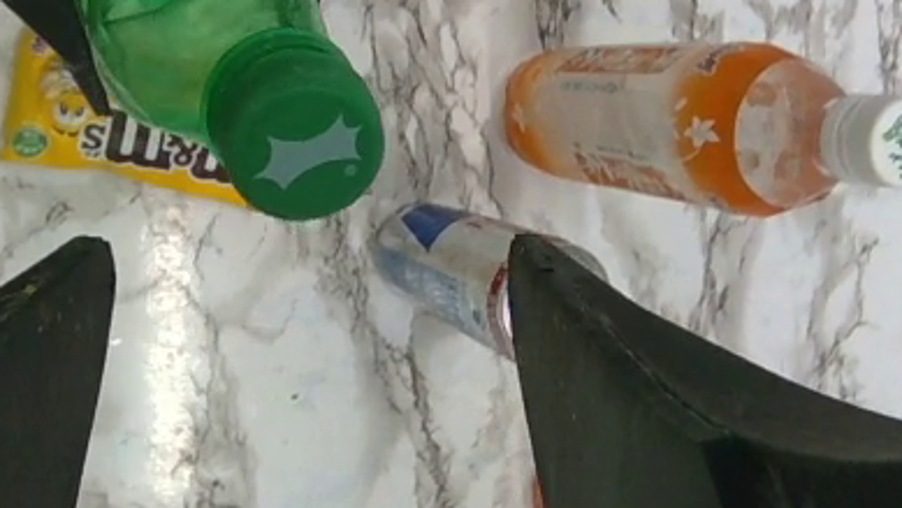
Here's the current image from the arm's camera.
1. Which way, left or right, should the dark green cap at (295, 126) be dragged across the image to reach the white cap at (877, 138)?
right
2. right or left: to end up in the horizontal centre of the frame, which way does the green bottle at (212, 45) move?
right
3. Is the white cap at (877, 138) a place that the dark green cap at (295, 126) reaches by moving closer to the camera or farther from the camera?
farther
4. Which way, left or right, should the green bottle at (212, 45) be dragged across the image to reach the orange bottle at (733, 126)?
right
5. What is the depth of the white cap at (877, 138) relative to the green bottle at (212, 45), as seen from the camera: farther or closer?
farther
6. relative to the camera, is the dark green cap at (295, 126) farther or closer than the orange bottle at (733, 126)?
closer
